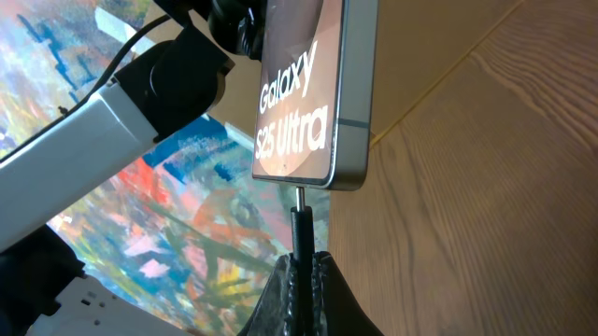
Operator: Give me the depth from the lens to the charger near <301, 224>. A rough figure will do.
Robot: Maybe 0.09 m.
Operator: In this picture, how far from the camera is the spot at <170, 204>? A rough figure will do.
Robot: Depth: 1.02 m.
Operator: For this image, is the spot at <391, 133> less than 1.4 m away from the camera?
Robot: yes
